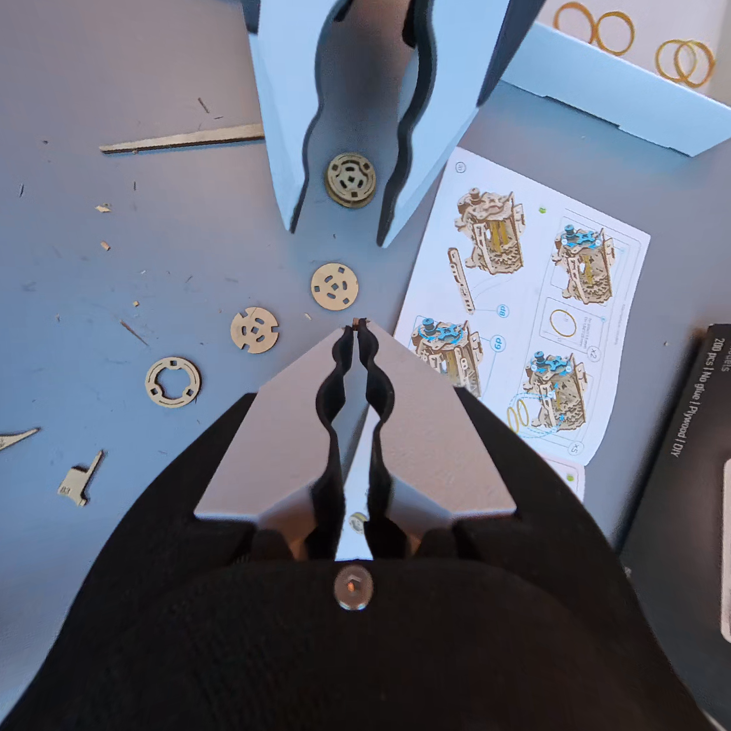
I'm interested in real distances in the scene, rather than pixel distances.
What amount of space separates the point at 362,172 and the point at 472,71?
75 millimetres

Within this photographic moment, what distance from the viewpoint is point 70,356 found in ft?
0.53

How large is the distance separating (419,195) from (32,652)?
28.1 cm

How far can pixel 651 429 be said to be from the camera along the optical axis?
8.51 inches

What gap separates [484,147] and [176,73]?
0.564 ft

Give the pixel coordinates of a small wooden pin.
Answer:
(358, 323)

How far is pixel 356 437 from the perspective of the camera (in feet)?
0.61

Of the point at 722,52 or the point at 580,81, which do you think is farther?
the point at 722,52

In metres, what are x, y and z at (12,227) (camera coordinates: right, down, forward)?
(-0.169, -0.066, 0.154)

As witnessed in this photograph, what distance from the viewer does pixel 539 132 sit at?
200 millimetres

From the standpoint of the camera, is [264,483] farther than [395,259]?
No

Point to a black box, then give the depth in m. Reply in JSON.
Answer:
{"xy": [700, 496], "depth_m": 0.185}

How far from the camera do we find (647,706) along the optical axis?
0.137 feet

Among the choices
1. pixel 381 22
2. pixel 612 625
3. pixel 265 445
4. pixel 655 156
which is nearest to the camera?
pixel 612 625

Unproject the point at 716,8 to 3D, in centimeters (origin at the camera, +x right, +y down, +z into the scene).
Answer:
(23.2, -23.7, 21.7)

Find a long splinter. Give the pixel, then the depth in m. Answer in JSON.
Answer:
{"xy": [178, 140], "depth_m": 0.163}

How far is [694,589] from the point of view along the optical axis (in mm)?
173

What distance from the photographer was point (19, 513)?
0.520 feet

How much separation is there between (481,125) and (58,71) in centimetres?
22.2

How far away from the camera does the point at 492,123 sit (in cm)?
19.5
